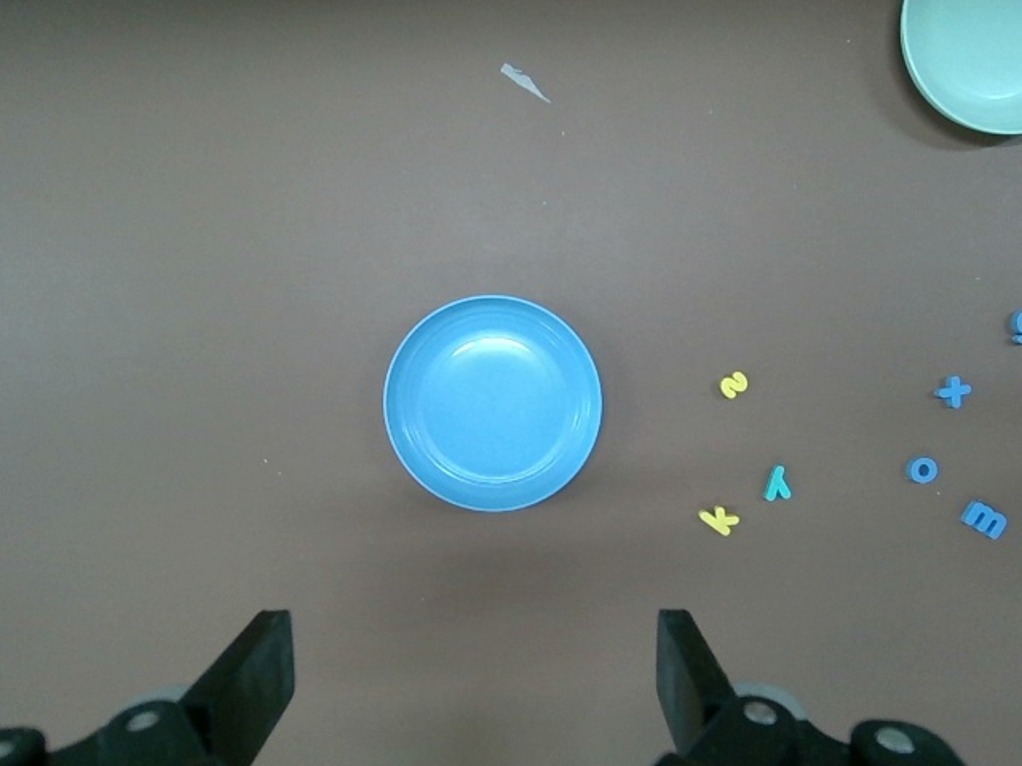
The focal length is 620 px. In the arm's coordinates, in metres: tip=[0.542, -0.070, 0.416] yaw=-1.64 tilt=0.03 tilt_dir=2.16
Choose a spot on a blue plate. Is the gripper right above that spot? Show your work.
Blue plate: pixel (491, 391)
Where the gripper would land: (517, 408)
Gap right in the picture ≈ -0.024 m
Gap up in the picture ≈ 0.016 m
Picture right, in the arm's axes = (cos(yaw), sin(yaw)) = (cos(-1.64), sin(-1.64)) = (-0.069, -0.998)
Picture up, in the arm's axes = (-sin(yaw), cos(yaw)) = (0.998, -0.069)
Move = gap right × picture right + gap up × picture up = -0.024 × (-0.069, -0.998) + 0.016 × (0.998, -0.069) = (0.018, 0.023) m
New position = tip + move = (0.542, -0.070) + (0.018, 0.023) = (0.560, -0.047) m
Distance to move = √(0.018² + 0.023²) = 0.029 m
Lined up (within 0.02 m)? 0.029 ≥ 0.02, so no
